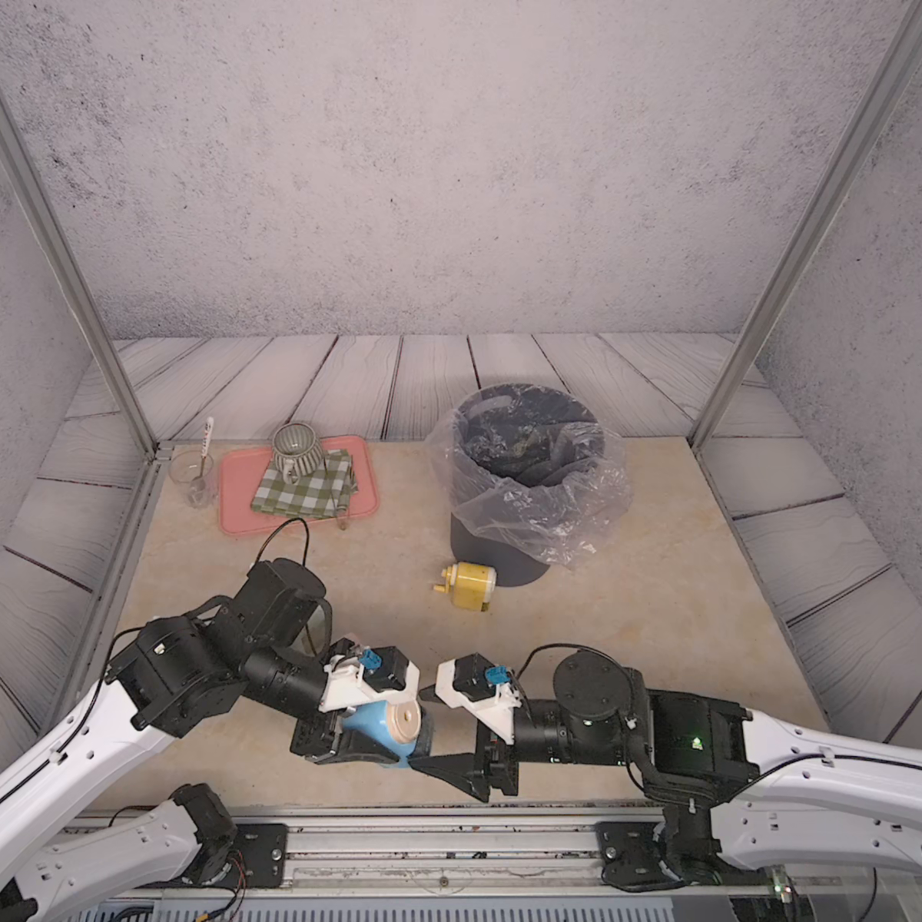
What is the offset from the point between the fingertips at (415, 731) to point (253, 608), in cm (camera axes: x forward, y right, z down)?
-10.7, -14.1, -14.9
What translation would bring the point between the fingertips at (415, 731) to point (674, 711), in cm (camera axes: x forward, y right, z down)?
-9.0, 22.3, -5.6
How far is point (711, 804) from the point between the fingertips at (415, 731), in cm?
26.7
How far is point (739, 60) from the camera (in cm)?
76.2
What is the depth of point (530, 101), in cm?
80.1
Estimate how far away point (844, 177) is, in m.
0.841
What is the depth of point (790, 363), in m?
0.986
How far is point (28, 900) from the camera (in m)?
0.468
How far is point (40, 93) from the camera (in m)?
0.788
